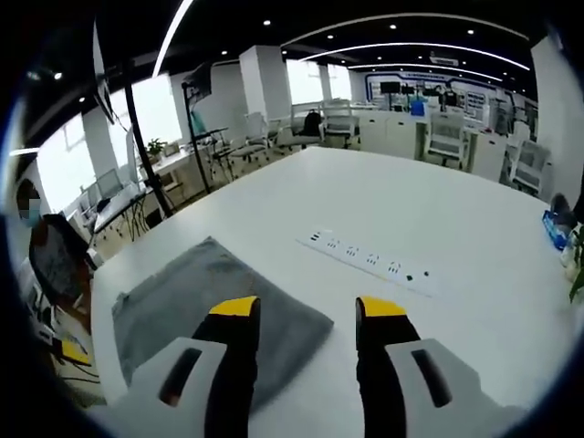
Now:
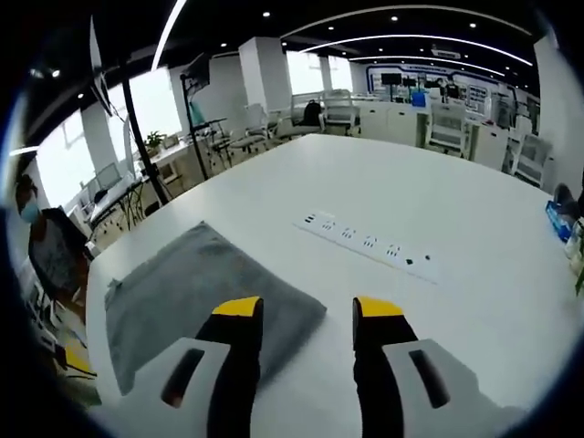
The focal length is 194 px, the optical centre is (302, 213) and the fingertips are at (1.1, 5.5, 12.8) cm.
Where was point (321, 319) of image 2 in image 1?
[329, 333]
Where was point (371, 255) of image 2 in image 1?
[374, 272]
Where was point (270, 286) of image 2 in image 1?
[279, 301]
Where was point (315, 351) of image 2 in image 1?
[323, 365]
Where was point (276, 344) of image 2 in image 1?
[286, 357]
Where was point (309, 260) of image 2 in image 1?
[316, 277]
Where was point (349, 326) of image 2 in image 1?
[352, 328]
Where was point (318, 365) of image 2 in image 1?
[323, 381]
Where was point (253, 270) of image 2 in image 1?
[262, 286]
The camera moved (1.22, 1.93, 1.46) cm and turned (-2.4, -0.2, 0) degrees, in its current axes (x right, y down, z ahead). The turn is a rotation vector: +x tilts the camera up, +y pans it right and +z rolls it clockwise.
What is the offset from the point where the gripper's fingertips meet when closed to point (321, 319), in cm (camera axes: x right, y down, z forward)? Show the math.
Same point in image 1: (329, 333)
Lens distortion: too large to triangulate
Estimated depth ≈ 20.9 cm
Right of the camera ≈ 2.4 cm
Down from the camera ≈ 12.9 cm
From the fingertips = (right, down, depth) - fingertips = (2.4, 12.9, 20.9) - (1.1, 5.5, 12.8) = (1.3, 7.4, 8.1) cm
Would closing now pinch that exact spot? no
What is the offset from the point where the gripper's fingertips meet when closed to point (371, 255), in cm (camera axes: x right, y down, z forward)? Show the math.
Same point in image 1: (374, 272)
Lens distortion: small
Without the rotation = (374, 272) rotated by (2.4, 0.2, 0) degrees = (374, 263)
Shift in y = 263 - 255 = 8 px, too small to triangulate
Estimated depth ≈ 27.9 cm
Right of the camera ≈ 10.7 cm
Down from the camera ≈ 6.6 cm
From the fingertips = (right, down, depth) - fingertips = (10.7, 6.6, 27.9) - (1.1, 5.5, 12.8) = (9.6, 1.1, 15.1) cm
Would closing now pinch that exact spot? no
